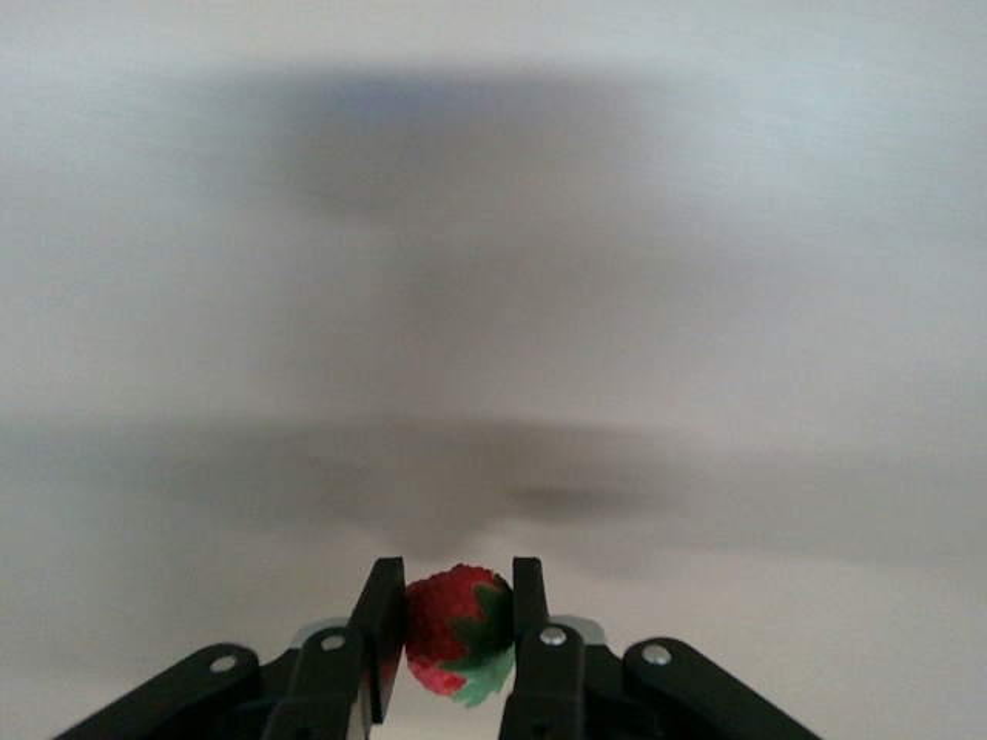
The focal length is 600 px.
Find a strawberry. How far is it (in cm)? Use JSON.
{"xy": [458, 629], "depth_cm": 13.9}
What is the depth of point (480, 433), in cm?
18.7
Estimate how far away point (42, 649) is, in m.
0.253
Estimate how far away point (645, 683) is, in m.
0.102
